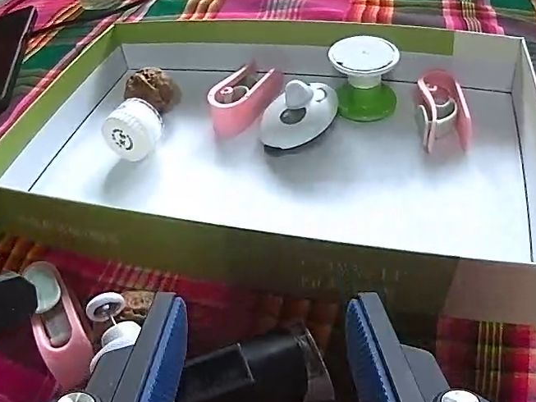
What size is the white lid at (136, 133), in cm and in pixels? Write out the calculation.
Actual size ≈ 2.6 cm
Opposite edges: (113, 110), (152, 149)
Size in the image = sqrt((152 - 113)^2 + (149 - 110)^2) = 55 px
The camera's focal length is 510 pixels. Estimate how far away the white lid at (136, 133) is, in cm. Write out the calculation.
Distance from the camera = focal length * actual size / size in the image = 510 * 2.6 / 55 = 24.1 cm
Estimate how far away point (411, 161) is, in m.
0.223
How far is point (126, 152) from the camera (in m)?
0.243
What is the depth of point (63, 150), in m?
0.263
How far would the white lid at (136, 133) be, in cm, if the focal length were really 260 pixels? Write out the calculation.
Distance from the camera = focal length * actual size / size in the image = 260 * 2.6 / 55 = 12.3 cm
